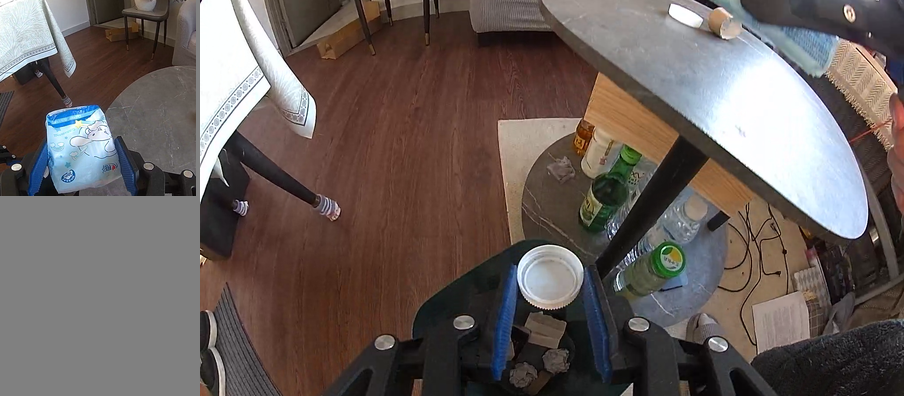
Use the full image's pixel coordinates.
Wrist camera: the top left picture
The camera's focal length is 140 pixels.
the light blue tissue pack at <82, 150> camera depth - 10.4 cm
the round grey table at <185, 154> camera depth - 15.7 cm
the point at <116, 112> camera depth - 22.1 cm
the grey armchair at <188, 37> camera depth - 76.8 cm
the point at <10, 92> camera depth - 112.7 cm
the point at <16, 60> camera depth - 49.5 cm
